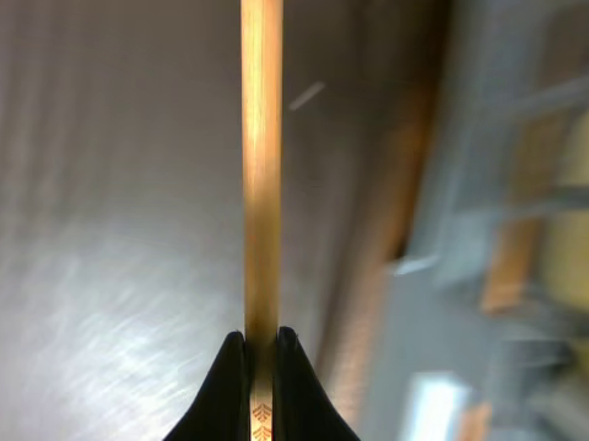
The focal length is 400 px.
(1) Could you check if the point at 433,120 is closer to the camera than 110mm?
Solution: No.
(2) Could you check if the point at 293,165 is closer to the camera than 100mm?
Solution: No.
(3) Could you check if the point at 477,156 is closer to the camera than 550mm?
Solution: Yes.
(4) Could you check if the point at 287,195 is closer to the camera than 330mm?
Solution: Yes.
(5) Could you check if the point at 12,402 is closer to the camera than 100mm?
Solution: No.
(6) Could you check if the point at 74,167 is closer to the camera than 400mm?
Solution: Yes.
